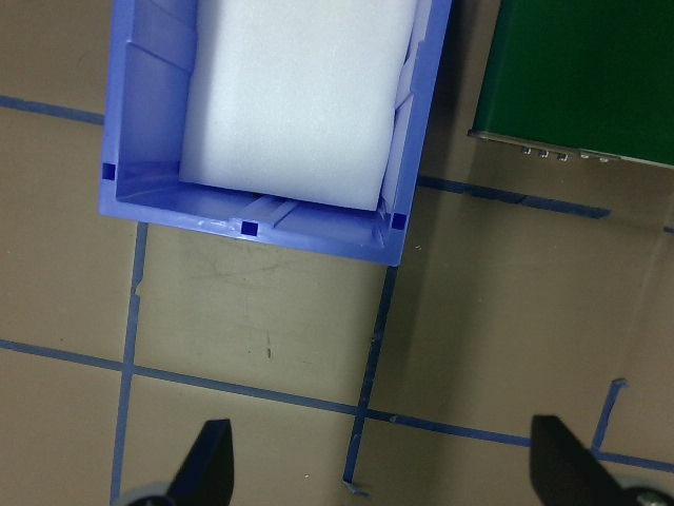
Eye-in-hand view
distance camera point <275, 377>
a: 94.5 cm
b: 25.8 cm
c: 180.8 cm
d: 49.4 cm
=> d
From this vantage point, how far off is point <590, 177>?
a: 43.8 cm
b: 23.5 cm
=> a
Point <491, 219> and point <649, 456>: distance?
a: 49.9 cm
b: 18.0 cm
c: 83.3 cm
d: 29.9 cm
=> d
What depth does the camera see point <649, 456> at?
a: 124.6 cm
b: 197.8 cm
c: 78.5 cm
d: 49.5 cm
=> d
